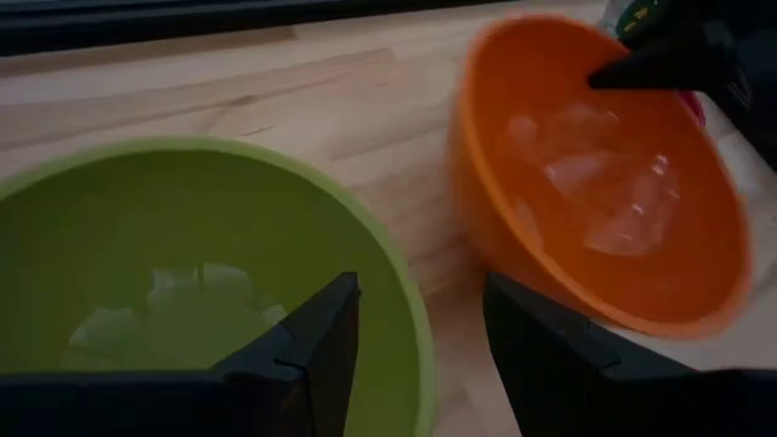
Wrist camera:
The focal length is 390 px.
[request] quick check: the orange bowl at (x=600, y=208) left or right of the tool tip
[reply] Confirmed: right.
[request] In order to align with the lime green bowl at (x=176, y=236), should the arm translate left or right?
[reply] I'd say left.
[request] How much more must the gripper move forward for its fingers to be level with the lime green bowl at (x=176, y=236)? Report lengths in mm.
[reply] Around 82 millimetres to go.
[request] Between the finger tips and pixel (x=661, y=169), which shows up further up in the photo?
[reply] In the photo, pixel (x=661, y=169) appears further up.
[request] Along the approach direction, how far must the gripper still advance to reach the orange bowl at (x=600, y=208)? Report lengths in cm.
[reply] Something like 18.2 centimetres.
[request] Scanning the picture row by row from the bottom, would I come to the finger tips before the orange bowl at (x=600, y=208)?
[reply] Yes.
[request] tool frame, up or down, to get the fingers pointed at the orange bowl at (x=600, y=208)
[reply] Move the gripper down.
